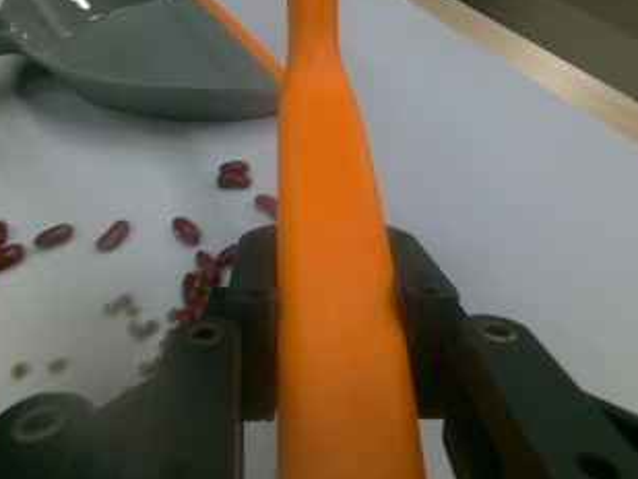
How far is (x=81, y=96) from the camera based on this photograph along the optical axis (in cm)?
24.7

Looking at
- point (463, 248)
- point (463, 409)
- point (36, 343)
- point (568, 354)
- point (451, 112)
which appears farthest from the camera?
point (451, 112)

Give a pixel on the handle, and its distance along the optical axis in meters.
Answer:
(331, 197), 0.086 meters

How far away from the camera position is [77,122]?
0.761ft

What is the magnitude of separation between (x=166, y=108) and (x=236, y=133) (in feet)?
0.129

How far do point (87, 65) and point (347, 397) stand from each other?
276 mm

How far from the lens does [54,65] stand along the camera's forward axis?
211 mm

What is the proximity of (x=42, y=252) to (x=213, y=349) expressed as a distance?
0.486ft

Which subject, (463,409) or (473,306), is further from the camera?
(473,306)

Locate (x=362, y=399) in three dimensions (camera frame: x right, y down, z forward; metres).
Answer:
(0.007, 0.025, 0.070)

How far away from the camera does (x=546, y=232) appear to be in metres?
0.230

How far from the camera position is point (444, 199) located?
235mm

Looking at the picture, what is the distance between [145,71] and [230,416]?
10.57 inches

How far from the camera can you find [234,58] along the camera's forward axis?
28.8cm

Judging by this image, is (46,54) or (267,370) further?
(46,54)

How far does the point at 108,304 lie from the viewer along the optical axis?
164 mm

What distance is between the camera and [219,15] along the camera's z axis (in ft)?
1.060

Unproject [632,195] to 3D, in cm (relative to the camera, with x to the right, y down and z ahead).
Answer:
(17.2, -2.4, 26.0)
